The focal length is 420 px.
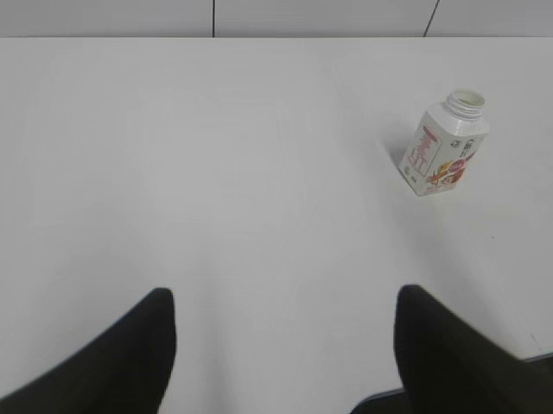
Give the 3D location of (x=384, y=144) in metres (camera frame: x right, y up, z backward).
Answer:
(0.121, 0.055, -0.480)

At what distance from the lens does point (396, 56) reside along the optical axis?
616mm

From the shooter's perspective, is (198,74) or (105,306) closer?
(105,306)

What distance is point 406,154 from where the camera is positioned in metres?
0.44

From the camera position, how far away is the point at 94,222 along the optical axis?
1.224 ft

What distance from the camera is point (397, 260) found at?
374 mm

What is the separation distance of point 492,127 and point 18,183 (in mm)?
518

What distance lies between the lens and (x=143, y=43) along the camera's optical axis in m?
0.58

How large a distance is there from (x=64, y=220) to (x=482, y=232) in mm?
380

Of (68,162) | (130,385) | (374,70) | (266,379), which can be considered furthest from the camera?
(374,70)

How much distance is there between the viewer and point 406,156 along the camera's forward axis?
0.44m

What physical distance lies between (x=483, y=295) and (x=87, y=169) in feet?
1.23

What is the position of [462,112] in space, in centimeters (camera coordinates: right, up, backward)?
(16.3, 7.0, -37.4)

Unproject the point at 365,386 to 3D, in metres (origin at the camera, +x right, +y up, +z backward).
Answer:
(0.061, -0.135, -0.297)

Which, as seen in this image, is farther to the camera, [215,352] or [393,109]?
[393,109]

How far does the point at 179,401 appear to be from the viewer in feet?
0.92

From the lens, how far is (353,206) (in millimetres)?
412

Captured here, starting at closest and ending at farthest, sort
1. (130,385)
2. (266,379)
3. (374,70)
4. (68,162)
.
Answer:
(130,385)
(266,379)
(68,162)
(374,70)

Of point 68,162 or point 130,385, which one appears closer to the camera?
point 130,385

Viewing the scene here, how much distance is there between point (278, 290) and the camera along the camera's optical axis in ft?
1.12

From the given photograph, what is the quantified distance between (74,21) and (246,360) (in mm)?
508

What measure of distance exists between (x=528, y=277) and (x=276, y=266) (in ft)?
0.72

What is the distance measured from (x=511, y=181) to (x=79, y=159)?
1.464 ft
